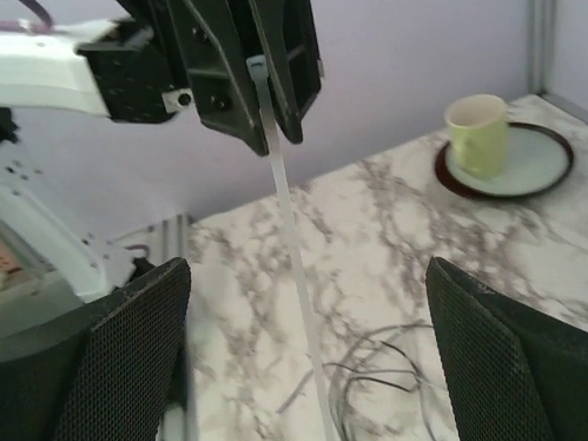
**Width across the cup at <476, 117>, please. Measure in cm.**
8.1 centimeters

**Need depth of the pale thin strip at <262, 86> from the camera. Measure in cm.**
16.6 centimeters

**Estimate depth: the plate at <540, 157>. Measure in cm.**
69.3 centimeters

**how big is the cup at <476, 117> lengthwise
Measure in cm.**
11.9 centimeters

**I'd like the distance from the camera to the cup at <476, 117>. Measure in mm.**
679 millimeters

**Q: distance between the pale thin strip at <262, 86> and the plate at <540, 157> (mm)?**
637 millimeters

